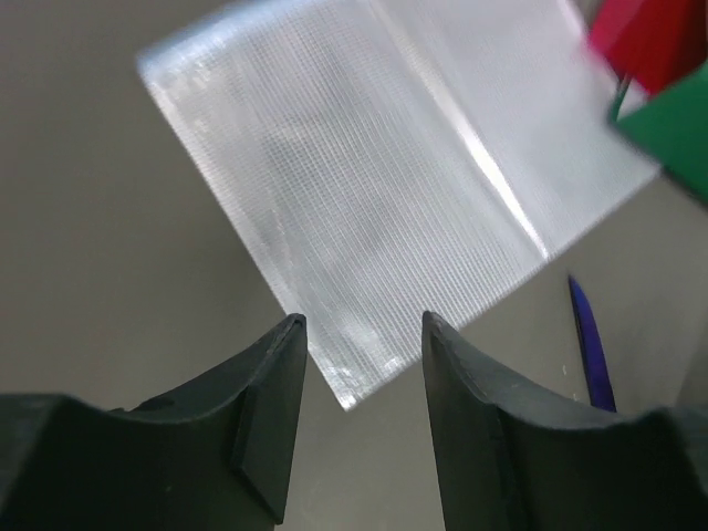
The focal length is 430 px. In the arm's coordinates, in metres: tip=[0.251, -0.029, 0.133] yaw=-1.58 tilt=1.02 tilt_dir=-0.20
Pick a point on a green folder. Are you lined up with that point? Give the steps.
Green folder: at (669, 127)
Spot straight below the gripper: (306, 321)
Gap right in the picture ~ 0.254 m
Gap up in the picture ~ 0.138 m
Picture right, in the arm's axes = (cos(yaw), sin(yaw)) = (cos(-1.58), sin(-1.58)) = (-0.009, -1.000)
Picture up, in the arm's axes = (-sin(yaw), cos(yaw)) = (1.000, -0.009)
Move = gap right * picture right + gap up * picture up = 0.254 * (-0.009, -1.000) + 0.138 * (1.000, -0.009) = (0.136, -0.255) m
Target = tip + move = (0.251, -0.029) + (0.136, -0.255) = (0.387, -0.284) m
Length of the move = sqrt(0.136**2 + (-0.255)**2) = 0.289 m
Lined up (within 0.02 m)? 0.289 >= 0.02, so no
